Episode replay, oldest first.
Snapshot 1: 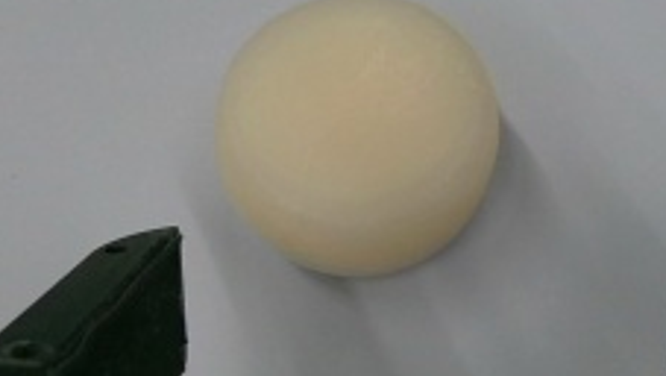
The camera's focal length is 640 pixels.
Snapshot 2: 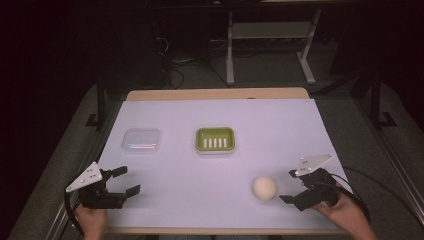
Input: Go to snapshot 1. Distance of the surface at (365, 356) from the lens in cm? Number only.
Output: 15.2
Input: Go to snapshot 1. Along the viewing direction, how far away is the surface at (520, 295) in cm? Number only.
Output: 15.5
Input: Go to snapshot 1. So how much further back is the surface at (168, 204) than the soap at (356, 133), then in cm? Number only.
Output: 4.1
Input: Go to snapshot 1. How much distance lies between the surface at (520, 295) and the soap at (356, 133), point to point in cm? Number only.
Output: 6.0
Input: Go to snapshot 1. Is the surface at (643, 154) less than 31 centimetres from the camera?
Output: Yes.
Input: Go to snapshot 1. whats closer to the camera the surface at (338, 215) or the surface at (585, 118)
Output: surface at (338, 215)
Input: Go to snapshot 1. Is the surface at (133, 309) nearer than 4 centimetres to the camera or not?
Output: No.
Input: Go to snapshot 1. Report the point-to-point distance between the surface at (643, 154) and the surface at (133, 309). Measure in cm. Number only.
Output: 14.2
